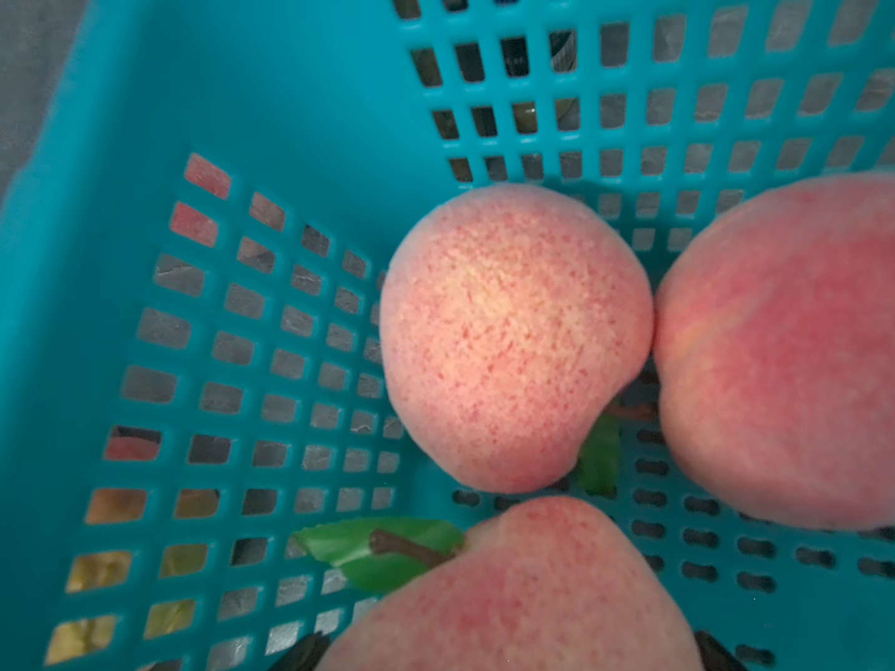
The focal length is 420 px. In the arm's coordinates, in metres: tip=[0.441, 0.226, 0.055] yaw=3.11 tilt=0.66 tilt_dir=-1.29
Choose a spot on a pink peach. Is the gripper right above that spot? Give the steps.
Pink peach: at (505, 635)
Where the gripper would land: (509, 609)
Offset right in the picture ≈ 0.007 m
Offset up in the picture ≈ 0.007 m, after correcting for the viewing angle (in raw pixels, the point is below the landing spot)
Picture right, in the arm's axes = (cos(yaw), sin(yaw)) = (cos(3.11), sin(3.11)) = (-1.000, 0.032)
Picture up, in the arm's axes = (-sin(yaw), cos(yaw)) = (-0.032, -1.000)
Move = offset right * picture right + offset up * picture up = 0.007 * (-1.000, 0.032) + 0.007 * (-0.032, -1.000) = (-0.007, -0.007) m
Goal = tip + move = (0.441, 0.226) + (-0.007, -0.007) = (0.434, 0.219) m
Distance to move = sqrt((-0.007)^2 + (-0.007)^2) = 0.010 m
Lined up (within 0.02 m)? 0.010 < 0.02, so yes
